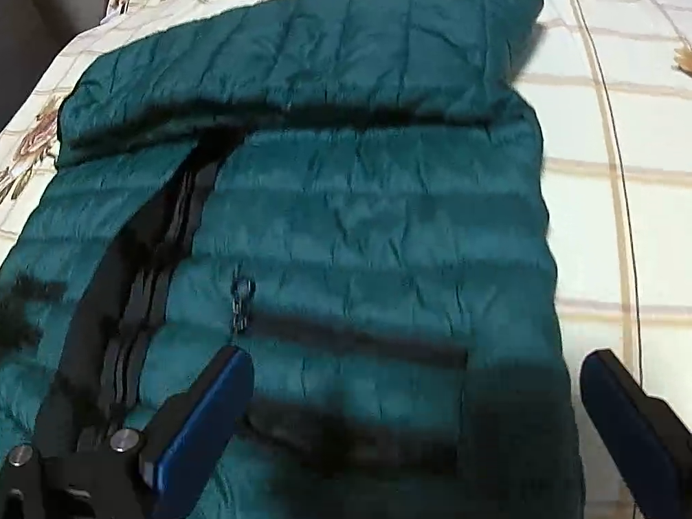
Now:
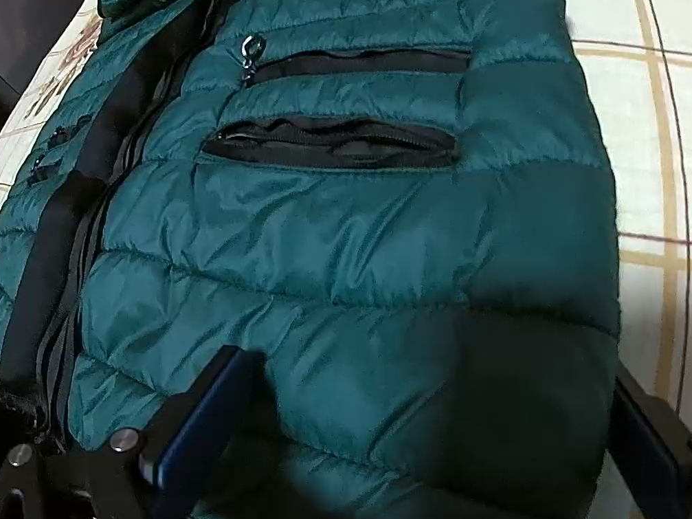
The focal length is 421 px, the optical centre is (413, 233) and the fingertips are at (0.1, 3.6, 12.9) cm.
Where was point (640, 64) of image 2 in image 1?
[615, 329]
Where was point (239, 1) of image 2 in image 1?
[215, 191]
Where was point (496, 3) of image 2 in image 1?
[494, 289]
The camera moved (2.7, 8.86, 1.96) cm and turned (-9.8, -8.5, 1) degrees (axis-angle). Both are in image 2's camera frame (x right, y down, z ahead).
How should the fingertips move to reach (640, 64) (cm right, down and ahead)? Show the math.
Match in image 1: (615, 329)
Lens distortion: too large to triangulate
Estimated depth ≈ 15.5 cm
Right of the camera ≈ 10.0 cm
Down from the camera ≈ -7.4 cm
Offset = (right, down, depth) - fingertips = (10.0, -7.4, 15.5) - (0.1, 3.6, 12.9) = (9.9, -11.0, 2.6) cm
Between the fingers? no
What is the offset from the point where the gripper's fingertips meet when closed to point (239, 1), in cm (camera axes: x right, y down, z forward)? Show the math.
Match in image 1: (215, 191)
Lens distortion: too large to triangulate
Estimated depth ≈ 23.3 cm
Right of the camera ≈ -11.6 cm
Down from the camera ≈ -15.5 cm
Offset = (right, down, depth) - fingertips = (-11.6, -15.5, 23.3) - (0.1, 3.6, 12.9) = (-11.7, -19.1, 10.4) cm
Between the fingers? no
